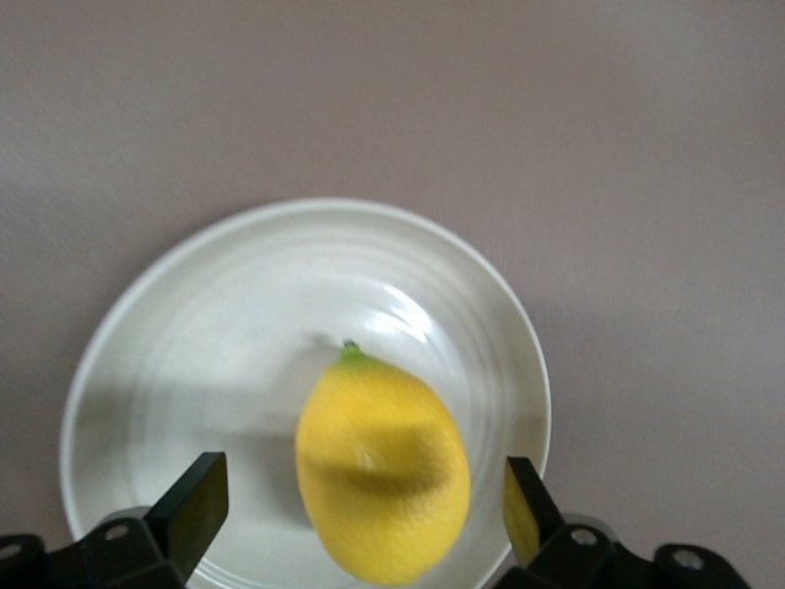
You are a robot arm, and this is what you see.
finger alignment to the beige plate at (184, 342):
left by 0.07 m, up by 0.04 m
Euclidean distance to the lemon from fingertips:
0.01 m
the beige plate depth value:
0.19 m
